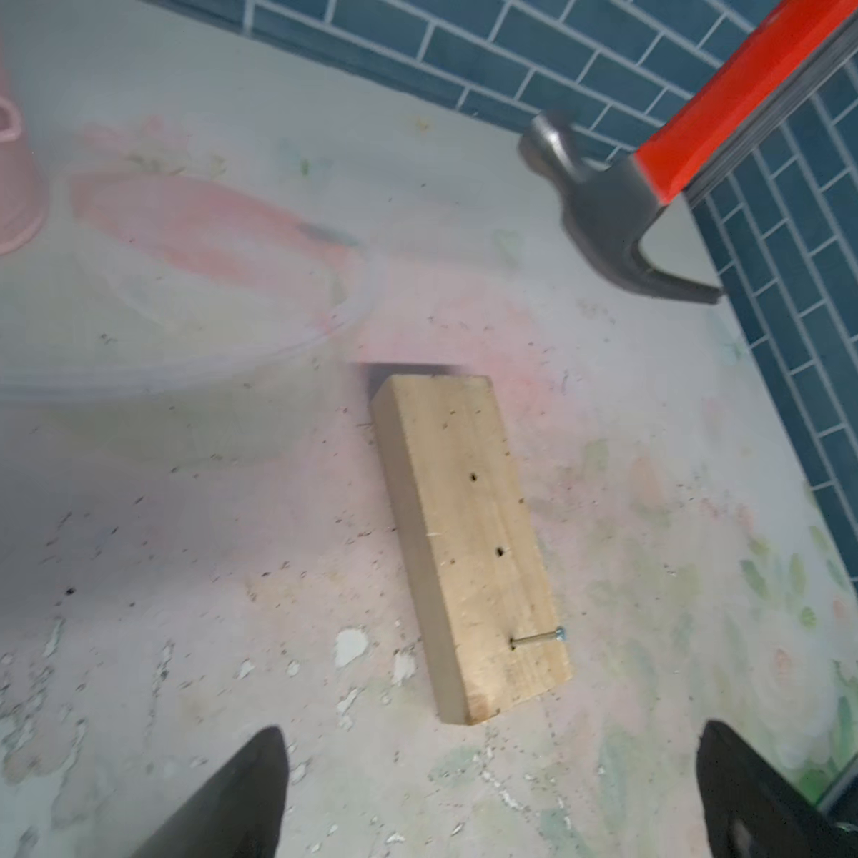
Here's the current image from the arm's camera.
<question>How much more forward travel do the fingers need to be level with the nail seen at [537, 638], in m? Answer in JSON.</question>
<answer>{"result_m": 0.157}</answer>
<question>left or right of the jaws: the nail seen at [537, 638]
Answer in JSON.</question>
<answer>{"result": "right"}</answer>
